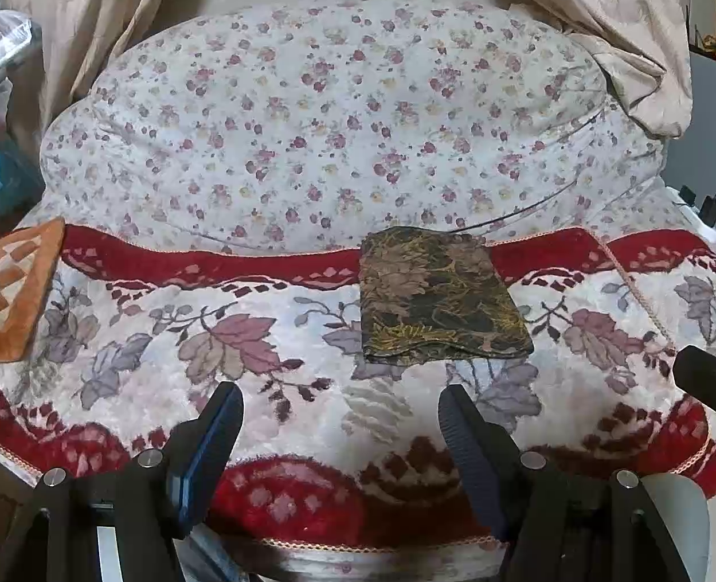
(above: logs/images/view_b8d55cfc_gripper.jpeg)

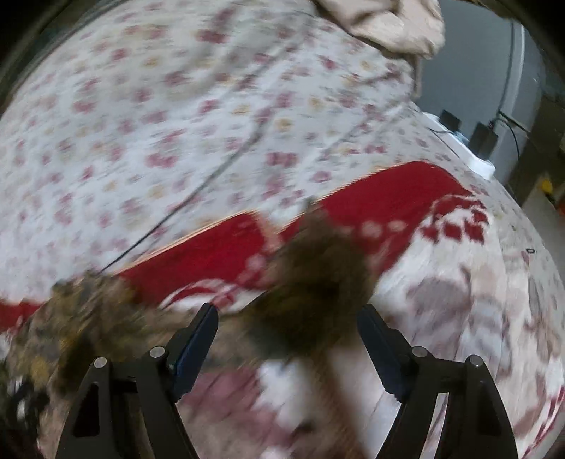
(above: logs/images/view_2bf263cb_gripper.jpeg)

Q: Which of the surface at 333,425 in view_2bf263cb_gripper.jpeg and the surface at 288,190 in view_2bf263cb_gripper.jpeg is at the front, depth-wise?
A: The surface at 333,425 in view_2bf263cb_gripper.jpeg
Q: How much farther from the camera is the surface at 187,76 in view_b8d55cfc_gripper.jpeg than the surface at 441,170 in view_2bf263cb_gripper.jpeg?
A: 34.8 centimetres
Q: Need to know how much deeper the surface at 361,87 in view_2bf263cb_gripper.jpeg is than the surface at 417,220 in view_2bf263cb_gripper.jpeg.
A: 11.9 centimetres
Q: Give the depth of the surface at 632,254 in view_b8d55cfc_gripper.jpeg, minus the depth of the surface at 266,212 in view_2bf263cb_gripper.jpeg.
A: 21.9 centimetres
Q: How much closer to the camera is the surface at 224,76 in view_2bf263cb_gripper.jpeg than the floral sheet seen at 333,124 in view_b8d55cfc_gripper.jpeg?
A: 35.3 centimetres
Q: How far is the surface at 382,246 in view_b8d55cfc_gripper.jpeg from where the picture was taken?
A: 58.0 centimetres
